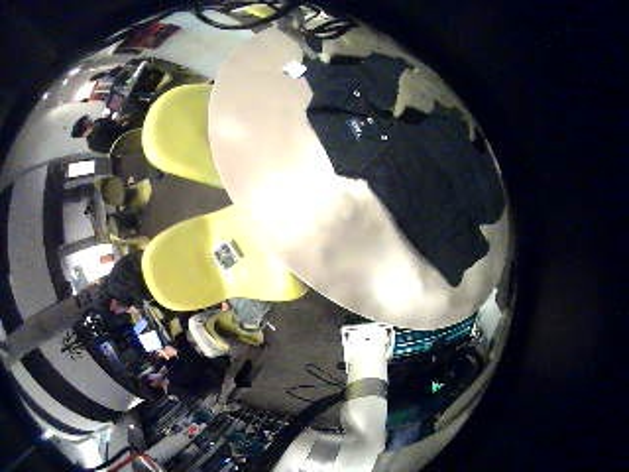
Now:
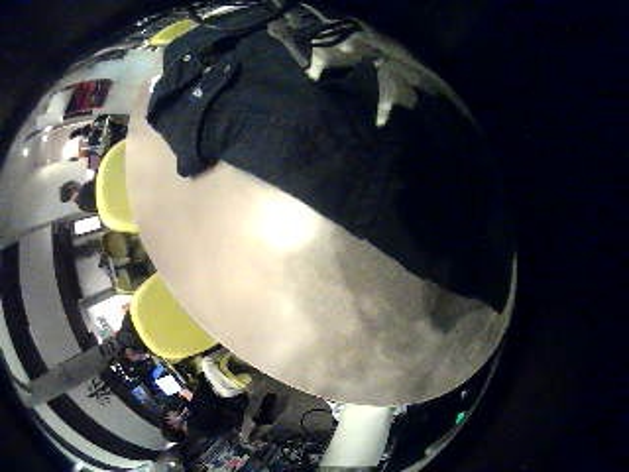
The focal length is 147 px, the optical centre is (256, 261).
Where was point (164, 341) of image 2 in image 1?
[174, 291]
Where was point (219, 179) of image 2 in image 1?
[357, 185]
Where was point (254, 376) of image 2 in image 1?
[237, 340]
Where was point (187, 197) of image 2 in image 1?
[327, 180]
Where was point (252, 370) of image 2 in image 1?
[233, 335]
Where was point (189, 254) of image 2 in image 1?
[311, 213]
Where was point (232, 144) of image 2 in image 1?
[377, 180]
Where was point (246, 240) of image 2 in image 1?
[361, 219]
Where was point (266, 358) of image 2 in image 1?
[340, 286]
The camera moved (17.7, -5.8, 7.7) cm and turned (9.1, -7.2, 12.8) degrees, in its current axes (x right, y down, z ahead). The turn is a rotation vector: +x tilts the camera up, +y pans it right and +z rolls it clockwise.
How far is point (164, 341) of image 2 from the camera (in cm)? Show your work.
In image 1: (174, 291)
Lens distortion: too large to triangulate
Estimated depth ≈ 57.2 cm
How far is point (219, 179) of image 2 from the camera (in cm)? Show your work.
In image 1: (357, 185)
Lens distortion: too large to triangulate
Estimated depth ≈ 10.2 cm
